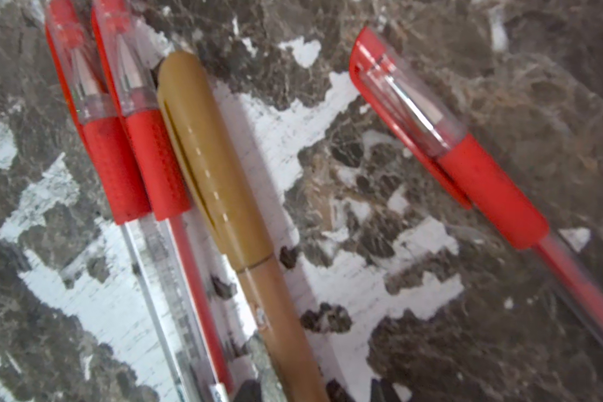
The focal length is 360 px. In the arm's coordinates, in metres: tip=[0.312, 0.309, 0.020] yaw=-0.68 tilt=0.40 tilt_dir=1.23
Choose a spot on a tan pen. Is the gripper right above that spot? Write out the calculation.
Tan pen: pixel (286, 320)
Where the gripper would land: (335, 344)
Error right in the picture ≈ -0.013 m
Error up in the picture ≈ 0.010 m
Picture right, in the arm's axes = (cos(yaw), sin(yaw)) = (cos(-0.68), sin(-0.68)) = (0.778, -0.629)
Picture up, in the arm's axes = (-sin(yaw), cos(yaw)) = (0.629, 0.778)
Move = error right · picture right + error up · picture up = -0.013 · (0.778, -0.629) + 0.010 · (0.629, 0.778) = (-0.004, 0.016) m
Target = tip + move = (0.312, 0.309) + (-0.004, 0.016) = (0.308, 0.325) m
Length of the move = √((-0.004)² + 0.016²) = 0.016 m
Lined up (within 0.02 m)? 0.016 < 0.02, so yes
